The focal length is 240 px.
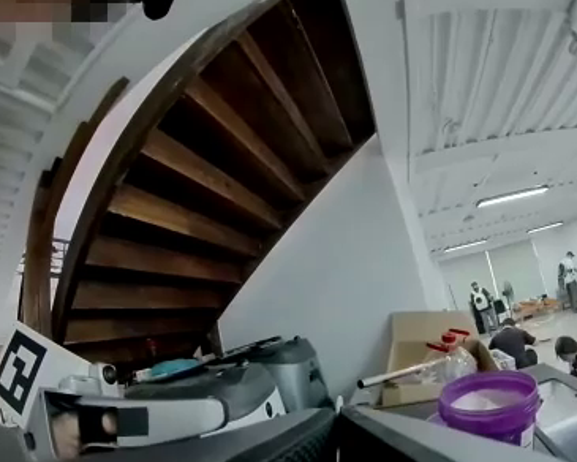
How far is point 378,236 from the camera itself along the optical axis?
65.70 inches

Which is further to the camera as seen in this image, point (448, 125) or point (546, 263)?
point (546, 263)

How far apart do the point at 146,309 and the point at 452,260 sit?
529.0 cm

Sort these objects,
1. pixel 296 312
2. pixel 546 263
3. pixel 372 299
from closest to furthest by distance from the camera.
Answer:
1. pixel 372 299
2. pixel 296 312
3. pixel 546 263

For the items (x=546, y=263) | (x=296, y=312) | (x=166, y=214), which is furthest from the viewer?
(x=546, y=263)

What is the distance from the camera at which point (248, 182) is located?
157.4 cm

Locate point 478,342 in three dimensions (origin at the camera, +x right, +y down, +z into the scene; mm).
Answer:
(1107, 610, 1022)

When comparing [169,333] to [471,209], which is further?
[471,209]

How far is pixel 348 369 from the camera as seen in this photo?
4.856 ft

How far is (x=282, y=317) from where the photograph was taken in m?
1.787

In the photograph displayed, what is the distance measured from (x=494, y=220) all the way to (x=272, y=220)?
13.751 feet

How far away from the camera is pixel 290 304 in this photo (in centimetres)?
178.5

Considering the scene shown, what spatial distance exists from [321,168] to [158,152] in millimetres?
1116

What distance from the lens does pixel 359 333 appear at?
5.005 ft

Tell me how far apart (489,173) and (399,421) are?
365.7cm

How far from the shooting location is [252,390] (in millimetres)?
642

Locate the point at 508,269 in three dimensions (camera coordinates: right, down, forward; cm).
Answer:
(426.6, 53.1, 348.5)

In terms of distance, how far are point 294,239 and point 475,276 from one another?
14.872 ft

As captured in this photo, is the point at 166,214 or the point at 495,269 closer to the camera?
the point at 166,214

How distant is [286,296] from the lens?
1810mm

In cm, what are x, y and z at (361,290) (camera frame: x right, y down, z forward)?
(51.3, 41.2, 160.7)

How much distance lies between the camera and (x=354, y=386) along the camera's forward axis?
1421mm

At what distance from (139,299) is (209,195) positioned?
758 millimetres
